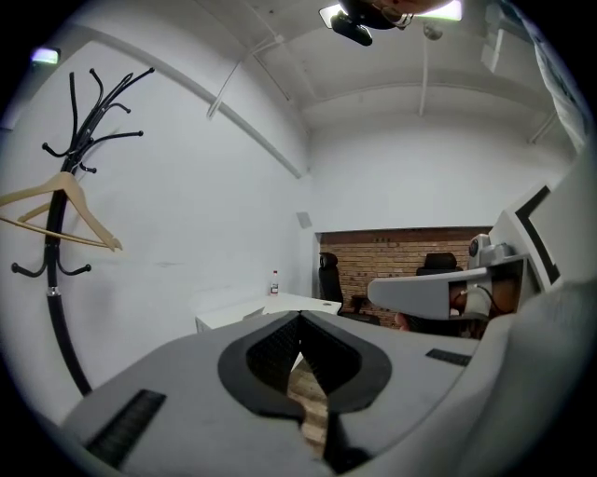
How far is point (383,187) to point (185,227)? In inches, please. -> approx 75.5 inches
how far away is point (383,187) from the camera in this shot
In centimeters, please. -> Roughly 148.6 centimeters from the viewpoint.
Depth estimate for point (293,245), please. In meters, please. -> Close to 1.675 meters.
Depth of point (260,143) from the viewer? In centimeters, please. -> Somewhere near 118.7 centimeters.
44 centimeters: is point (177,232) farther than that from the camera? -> yes
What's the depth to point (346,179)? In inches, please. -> It's roughly 67.3 inches from the lens.
